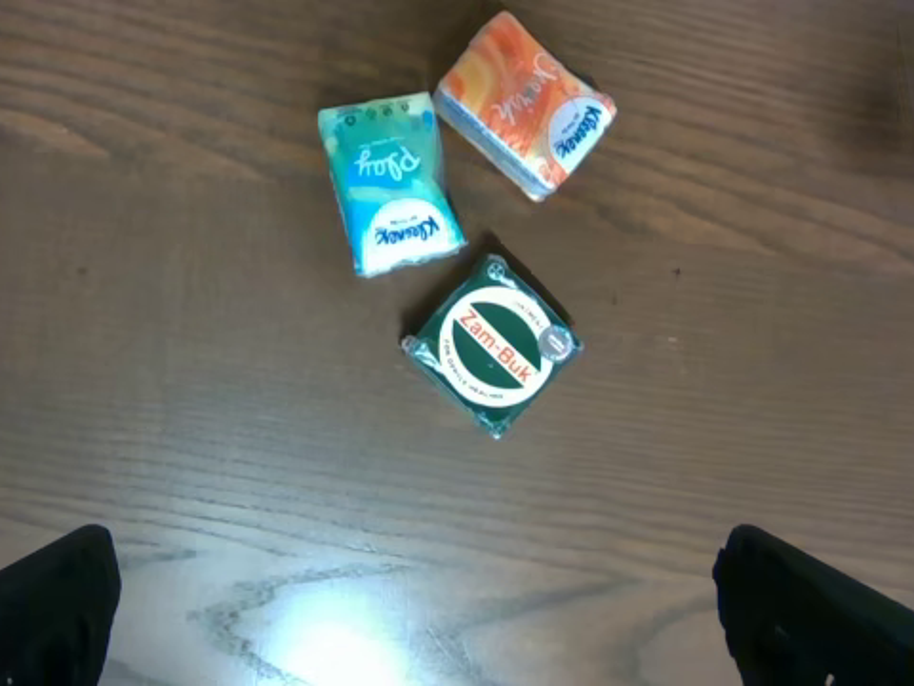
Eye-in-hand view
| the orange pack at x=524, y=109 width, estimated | 74 mm |
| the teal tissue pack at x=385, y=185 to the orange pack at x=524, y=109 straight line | 75 mm |
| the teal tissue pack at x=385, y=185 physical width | 49 mm |
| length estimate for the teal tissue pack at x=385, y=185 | 74 mm |
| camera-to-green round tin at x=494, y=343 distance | 291 mm |
